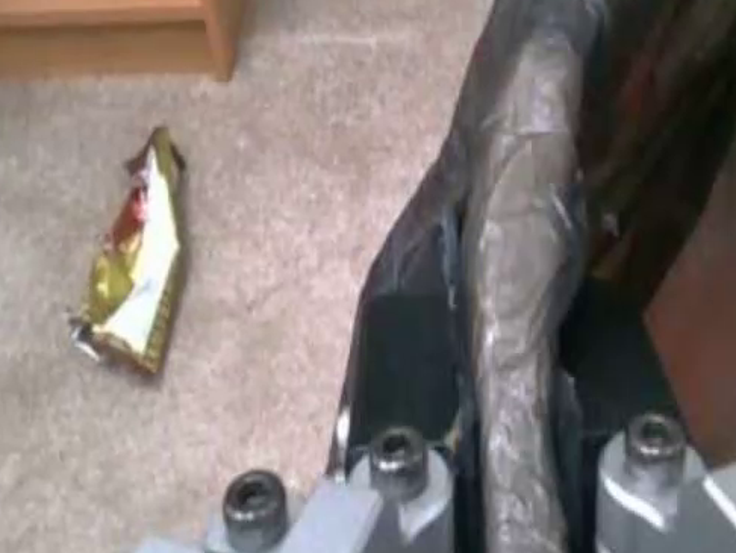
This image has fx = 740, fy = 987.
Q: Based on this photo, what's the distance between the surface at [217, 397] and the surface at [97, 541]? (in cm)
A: About 11.4 cm.
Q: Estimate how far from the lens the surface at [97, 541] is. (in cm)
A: About 53.2 cm.
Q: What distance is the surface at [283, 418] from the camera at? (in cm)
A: About 57.7 cm.
